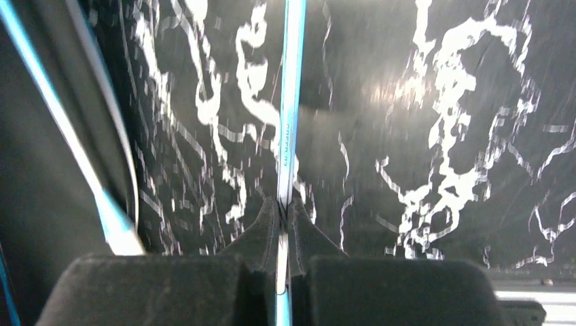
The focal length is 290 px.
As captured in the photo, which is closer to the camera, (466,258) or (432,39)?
(432,39)

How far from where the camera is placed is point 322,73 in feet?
0.679

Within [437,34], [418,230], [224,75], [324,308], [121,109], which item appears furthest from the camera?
[418,230]

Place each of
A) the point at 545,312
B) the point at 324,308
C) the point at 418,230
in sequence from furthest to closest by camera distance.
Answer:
the point at 545,312 → the point at 418,230 → the point at 324,308

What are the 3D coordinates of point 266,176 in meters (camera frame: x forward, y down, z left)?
(0.255, 0.009, 0.019)

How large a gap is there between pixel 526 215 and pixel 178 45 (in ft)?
1.011

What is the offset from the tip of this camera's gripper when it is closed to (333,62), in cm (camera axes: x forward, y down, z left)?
(5.3, -9.2, -3.3)

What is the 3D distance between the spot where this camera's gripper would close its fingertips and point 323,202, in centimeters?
11.8

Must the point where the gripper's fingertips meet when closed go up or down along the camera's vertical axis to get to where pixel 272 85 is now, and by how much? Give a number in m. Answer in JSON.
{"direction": "up", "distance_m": 0.079}

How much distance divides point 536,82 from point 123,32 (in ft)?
0.944

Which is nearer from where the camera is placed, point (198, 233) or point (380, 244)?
point (380, 244)

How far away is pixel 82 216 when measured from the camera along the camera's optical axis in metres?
0.296

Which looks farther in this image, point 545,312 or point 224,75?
point 545,312

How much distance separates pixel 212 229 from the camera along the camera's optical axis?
0.965 ft

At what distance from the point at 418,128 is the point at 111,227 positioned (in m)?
0.288

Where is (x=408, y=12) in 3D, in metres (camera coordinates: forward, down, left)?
(0.182, -0.096, -0.075)

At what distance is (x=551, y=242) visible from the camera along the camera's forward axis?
0.826 feet

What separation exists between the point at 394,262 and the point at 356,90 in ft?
0.630

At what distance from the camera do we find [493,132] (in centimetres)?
21.2

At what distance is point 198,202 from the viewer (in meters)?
0.280

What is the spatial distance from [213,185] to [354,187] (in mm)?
125

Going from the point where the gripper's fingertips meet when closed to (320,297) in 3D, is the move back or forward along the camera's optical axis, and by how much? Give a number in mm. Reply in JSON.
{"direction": "back", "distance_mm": 118}

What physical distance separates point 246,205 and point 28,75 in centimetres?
19.7

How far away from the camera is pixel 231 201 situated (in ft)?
0.897

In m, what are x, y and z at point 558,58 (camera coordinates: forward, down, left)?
(0.184, -0.068, -0.171)

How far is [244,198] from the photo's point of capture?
0.270 metres

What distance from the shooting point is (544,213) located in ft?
0.784
